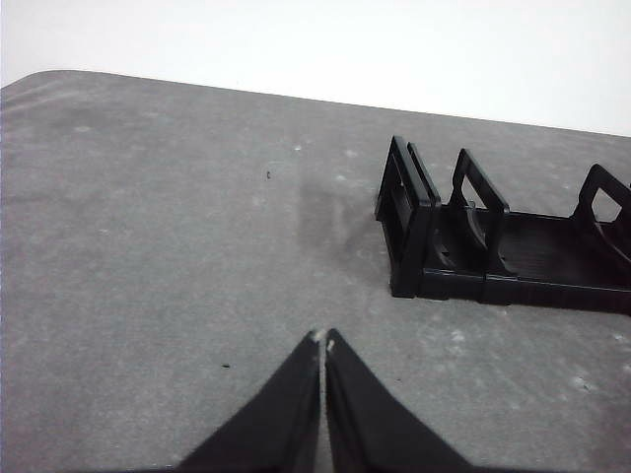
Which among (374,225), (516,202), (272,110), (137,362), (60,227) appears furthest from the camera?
(272,110)

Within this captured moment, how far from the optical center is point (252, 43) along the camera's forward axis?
2.168ft

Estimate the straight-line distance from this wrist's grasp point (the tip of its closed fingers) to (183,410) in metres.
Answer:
0.14

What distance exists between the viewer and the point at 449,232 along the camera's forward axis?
394mm

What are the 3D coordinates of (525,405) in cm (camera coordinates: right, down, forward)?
(11.6, 9.6, 25.7)

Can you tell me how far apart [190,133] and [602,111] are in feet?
2.12

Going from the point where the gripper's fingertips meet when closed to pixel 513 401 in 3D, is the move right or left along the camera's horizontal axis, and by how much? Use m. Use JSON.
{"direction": "right", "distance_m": 0.108}

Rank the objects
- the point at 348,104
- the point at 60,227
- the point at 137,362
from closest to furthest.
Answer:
the point at 137,362 → the point at 60,227 → the point at 348,104

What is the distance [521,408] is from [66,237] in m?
0.33

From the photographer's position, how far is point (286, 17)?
64.2 cm

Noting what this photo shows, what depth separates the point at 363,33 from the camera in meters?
0.66

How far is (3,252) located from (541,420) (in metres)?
0.36

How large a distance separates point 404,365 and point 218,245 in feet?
0.55

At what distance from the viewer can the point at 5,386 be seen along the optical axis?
22.4cm

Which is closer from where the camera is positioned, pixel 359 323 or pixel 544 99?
pixel 359 323

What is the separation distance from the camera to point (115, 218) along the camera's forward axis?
362mm

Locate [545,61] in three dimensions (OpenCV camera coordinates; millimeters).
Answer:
(337, -266, 682)

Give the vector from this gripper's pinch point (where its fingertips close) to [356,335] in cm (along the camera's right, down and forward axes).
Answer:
(2.0, 3.3, 16.2)

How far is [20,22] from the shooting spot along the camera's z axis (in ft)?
2.09

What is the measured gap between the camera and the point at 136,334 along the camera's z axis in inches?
10.38

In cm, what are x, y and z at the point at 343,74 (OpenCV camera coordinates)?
(3.1, -24.9, 68.6)

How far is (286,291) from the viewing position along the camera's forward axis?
1.026 ft

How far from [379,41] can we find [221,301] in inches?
20.26

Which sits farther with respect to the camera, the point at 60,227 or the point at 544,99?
the point at 544,99

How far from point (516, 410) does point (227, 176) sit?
32.2 cm

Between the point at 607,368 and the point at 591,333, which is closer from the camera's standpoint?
the point at 607,368

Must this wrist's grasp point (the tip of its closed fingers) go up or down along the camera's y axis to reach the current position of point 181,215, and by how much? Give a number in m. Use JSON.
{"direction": "up", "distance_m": 0.048}
